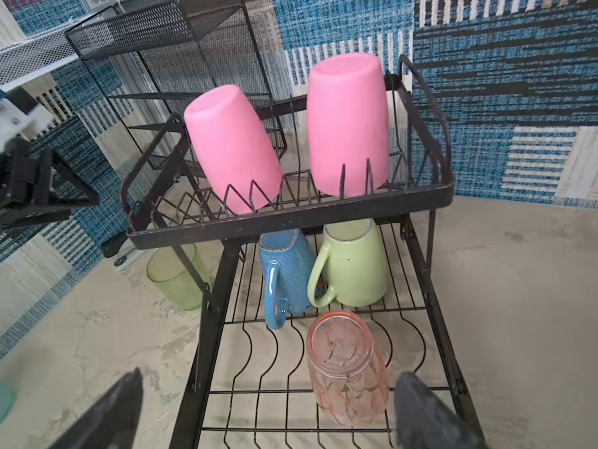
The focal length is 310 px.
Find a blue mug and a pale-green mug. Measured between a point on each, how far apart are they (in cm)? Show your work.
Blue mug: at (287, 257), depth ≈ 38.2 cm
Pale-green mug: at (351, 259), depth ≈ 36.7 cm
Gap in the image plane ≈ 7.5 cm
Depth gap = 38.2 − 36.7 = 1.5 cm
Total distance = √(gap in the image plane² + depth gap²) = √(7.5² + 1.5²) = 7.6 cm
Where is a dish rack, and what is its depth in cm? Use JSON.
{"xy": [247, 419], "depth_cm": 36.8}
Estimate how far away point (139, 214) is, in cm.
28.5
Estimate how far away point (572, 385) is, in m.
0.314
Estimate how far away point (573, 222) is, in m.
0.435
